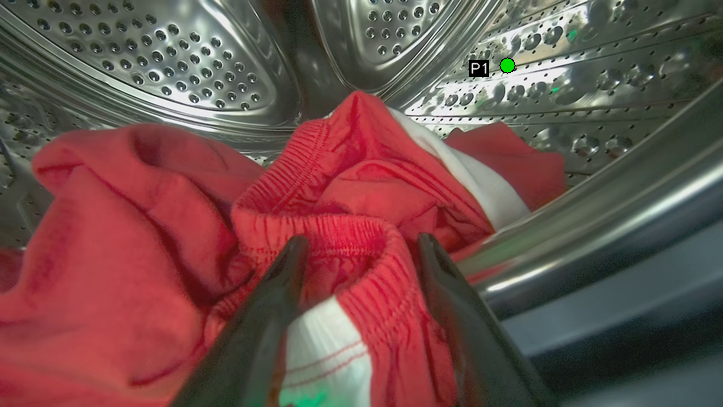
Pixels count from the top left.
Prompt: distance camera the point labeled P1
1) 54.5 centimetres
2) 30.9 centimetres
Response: 2)

